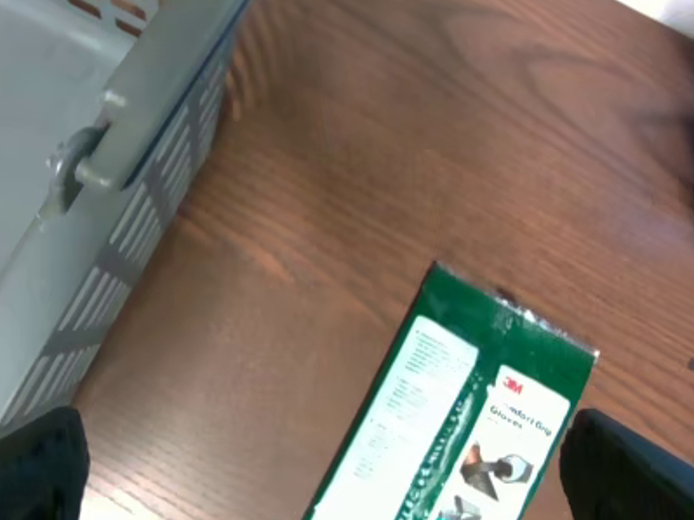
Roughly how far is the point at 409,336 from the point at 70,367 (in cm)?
22.6

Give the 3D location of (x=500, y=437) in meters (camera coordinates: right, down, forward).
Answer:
(0.107, 0.124, 0.405)

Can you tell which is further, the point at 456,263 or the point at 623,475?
the point at 456,263

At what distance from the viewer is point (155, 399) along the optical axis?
377 millimetres

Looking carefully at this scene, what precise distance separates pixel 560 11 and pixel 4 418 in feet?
1.70

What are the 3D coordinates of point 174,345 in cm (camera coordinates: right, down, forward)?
(-11.9, 5.8, 38.5)

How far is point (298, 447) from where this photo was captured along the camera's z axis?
1.280 feet

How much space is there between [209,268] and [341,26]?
22.1 centimetres

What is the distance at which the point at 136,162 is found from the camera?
0.438 ft

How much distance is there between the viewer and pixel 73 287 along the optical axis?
0.413 ft

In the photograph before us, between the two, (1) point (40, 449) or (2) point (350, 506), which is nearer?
(1) point (40, 449)

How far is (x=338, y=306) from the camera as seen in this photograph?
411 mm

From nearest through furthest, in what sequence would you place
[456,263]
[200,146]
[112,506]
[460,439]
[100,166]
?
[100,166]
[200,146]
[112,506]
[460,439]
[456,263]

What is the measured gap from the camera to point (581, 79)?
0.48 m

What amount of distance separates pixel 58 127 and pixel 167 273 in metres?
0.12

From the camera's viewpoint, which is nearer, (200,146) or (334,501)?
(200,146)

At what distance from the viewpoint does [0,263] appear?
34.9cm

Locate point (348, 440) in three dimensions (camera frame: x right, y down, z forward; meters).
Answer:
(0.001, 0.123, 0.390)

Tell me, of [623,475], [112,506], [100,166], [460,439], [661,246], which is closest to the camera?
[623,475]

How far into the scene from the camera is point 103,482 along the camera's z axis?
0.36 metres

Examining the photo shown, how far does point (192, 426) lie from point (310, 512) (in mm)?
97

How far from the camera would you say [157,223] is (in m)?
0.30

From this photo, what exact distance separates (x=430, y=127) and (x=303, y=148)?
0.10 metres
